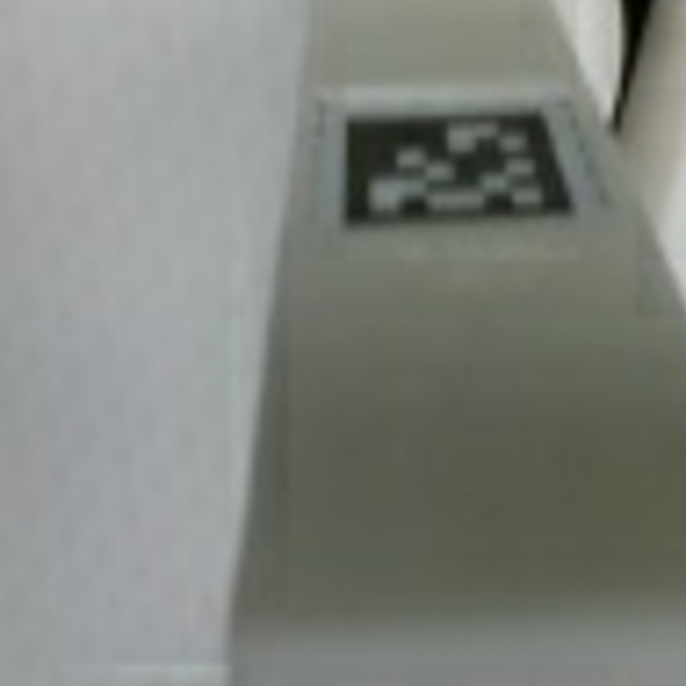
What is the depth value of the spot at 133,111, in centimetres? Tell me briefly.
The camera is separated from the spot at 133,111 by 19.2 cm.
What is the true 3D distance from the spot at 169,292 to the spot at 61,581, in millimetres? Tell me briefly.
The distance separating the spot at 169,292 and the spot at 61,581 is roughly 38 mm.
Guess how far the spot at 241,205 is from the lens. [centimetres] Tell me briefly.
From where the picture was taken, the spot at 241,205 is about 19.5 cm away.
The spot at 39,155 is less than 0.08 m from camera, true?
No
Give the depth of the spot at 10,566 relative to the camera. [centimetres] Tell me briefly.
In this image, the depth of the spot at 10,566 is roughly 21.2 cm.
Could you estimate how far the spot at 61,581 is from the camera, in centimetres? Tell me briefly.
The range from the camera to the spot at 61,581 is 21.2 cm.
